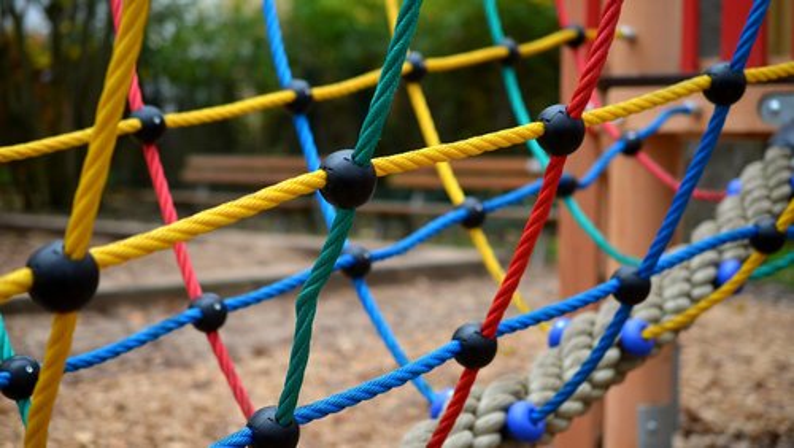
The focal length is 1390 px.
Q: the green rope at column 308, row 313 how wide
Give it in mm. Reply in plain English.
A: It's about 16 mm across.
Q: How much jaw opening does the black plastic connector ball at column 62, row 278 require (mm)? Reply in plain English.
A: Approximately 54 mm.
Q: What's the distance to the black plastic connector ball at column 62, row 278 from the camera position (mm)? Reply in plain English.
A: 1062 mm from the camera.
